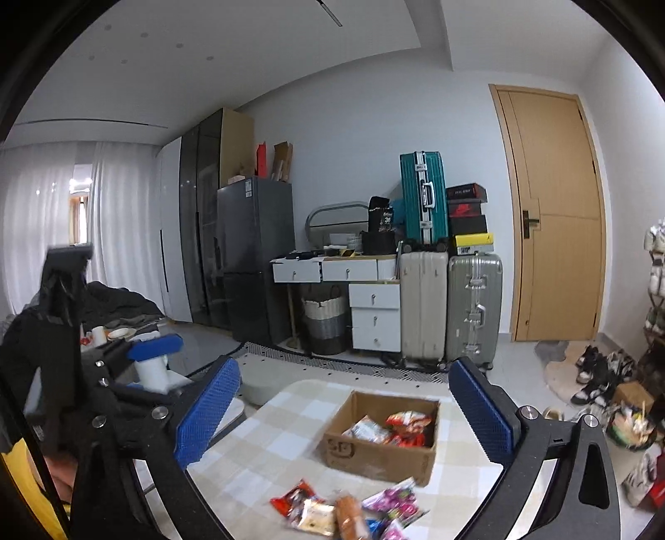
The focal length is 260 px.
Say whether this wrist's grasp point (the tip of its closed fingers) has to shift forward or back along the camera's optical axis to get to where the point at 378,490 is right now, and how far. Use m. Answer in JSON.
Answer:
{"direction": "forward", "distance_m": 0.264}

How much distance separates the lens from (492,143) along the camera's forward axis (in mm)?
1972

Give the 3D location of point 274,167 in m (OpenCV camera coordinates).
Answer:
(-0.809, -1.392, 2.626)

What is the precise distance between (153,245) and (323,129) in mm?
3094

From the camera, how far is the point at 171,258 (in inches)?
124.36

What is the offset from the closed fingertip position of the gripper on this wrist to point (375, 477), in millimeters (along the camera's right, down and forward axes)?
(63, 356, 294)

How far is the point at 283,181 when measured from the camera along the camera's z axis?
2577 millimetres

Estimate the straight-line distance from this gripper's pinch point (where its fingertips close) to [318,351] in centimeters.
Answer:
229.0

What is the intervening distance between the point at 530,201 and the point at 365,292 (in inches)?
76.28

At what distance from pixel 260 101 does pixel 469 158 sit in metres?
2.828

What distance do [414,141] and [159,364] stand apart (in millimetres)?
2768

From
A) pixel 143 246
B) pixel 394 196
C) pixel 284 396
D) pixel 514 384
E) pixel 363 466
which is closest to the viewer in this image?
pixel 363 466

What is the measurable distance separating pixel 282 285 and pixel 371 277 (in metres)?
0.987

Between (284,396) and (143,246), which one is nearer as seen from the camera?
(284,396)

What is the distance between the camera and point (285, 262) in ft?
7.412

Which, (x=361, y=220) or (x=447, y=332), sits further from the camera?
(x=361, y=220)

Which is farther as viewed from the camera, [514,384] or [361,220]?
[361,220]

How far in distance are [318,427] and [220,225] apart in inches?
101.07

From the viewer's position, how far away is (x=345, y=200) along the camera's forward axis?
2.575 m

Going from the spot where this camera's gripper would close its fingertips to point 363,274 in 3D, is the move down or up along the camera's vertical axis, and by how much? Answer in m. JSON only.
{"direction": "up", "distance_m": 0.147}

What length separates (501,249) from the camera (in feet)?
7.091

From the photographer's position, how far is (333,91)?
2359 mm

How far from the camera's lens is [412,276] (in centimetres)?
193.2

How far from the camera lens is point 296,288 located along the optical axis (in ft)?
8.147

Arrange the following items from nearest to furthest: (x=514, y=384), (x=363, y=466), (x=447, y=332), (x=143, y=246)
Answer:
(x=363, y=466)
(x=514, y=384)
(x=447, y=332)
(x=143, y=246)

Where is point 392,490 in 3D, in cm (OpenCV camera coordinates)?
(8.8, 36.6, 34.9)

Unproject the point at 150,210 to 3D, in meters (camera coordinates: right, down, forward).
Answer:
(-3.104, -1.251, 3.065)
